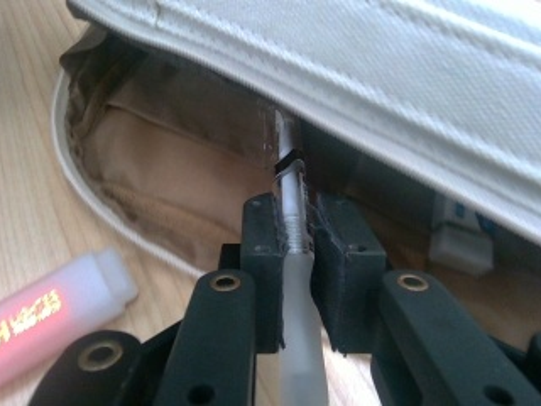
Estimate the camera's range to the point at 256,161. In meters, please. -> It's roughly 0.151 m from the lens.
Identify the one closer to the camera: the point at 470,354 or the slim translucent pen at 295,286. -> I'd say the point at 470,354.
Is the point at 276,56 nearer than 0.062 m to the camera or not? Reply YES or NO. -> NO
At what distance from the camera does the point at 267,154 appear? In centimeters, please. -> Around 15.2 cm.
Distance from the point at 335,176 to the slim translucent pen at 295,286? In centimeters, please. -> That's roughly 7.0 cm.
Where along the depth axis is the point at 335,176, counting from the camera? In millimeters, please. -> Around 146 mm.
